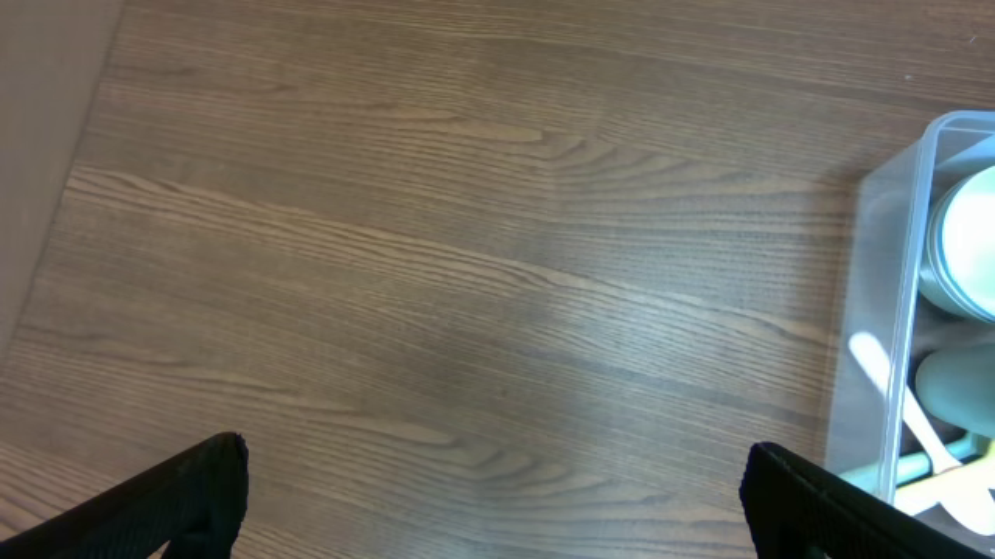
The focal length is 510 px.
Where's the container @ [886, 309] relative to the claw, left or right?

right

